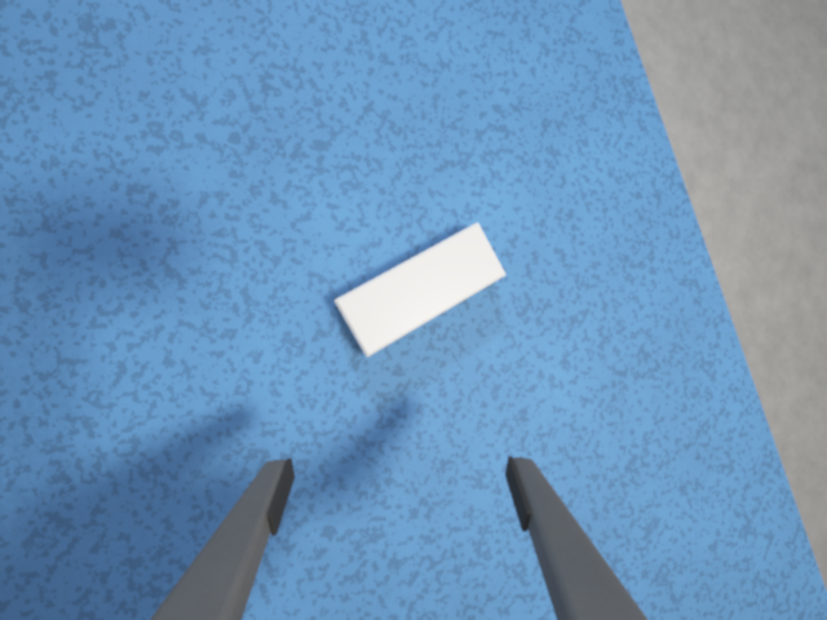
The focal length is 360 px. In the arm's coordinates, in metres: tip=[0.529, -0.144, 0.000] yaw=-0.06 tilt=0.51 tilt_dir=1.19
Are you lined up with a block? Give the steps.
Block: at (419, 289)
Going straight down, the gripper lands at: (380, 420)
Error right in the picture ≈ 0.017 m
Error up in the picture ≈ 0.067 m
Picture right, in the arm's axes = (cos(yaw), sin(yaw)) = (cos(-0.06), sin(-0.06)) = (0.998, -0.060)
Picture up, in the arm's axes = (-sin(yaw), cos(yaw)) = (0.060, 0.998)
Move = error right × picture right + error up × picture up = 0.017 × (0.998, -0.060) + 0.067 × (0.060, 0.998) = (0.021, 0.066) m
New position = tip + move = (0.529, -0.144) + (0.021, 0.066) = (0.550, -0.078) m
Length of the move = √(0.021² + 0.066²) = 0.069 m
Lined up (within 0.02 m)? 0.069 ≥ 0.02, so no
